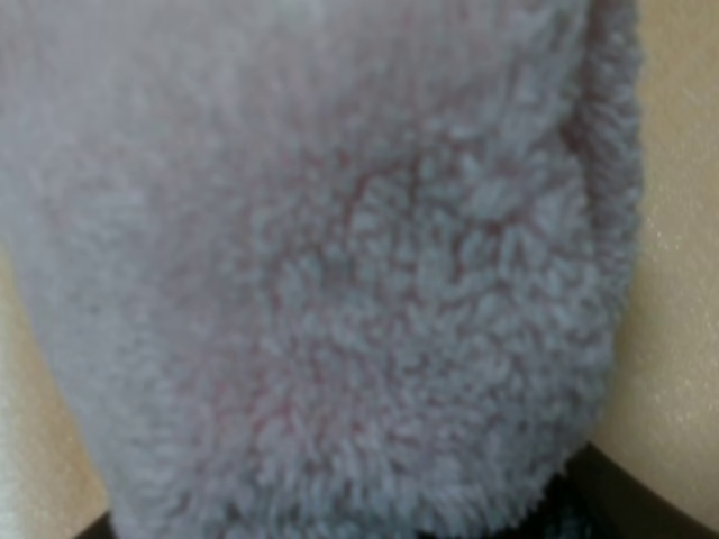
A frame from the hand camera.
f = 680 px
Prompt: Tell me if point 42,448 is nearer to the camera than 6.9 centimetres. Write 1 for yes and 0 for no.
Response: 0

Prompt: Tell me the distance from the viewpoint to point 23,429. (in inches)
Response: ~5.9 inches

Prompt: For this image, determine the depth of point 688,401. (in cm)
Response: ~14.5 centimetres

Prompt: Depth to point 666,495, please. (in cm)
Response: ~14.7 centimetres

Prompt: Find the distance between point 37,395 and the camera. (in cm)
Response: ~14.8 centimetres

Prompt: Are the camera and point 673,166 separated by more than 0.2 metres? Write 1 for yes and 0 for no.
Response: 0

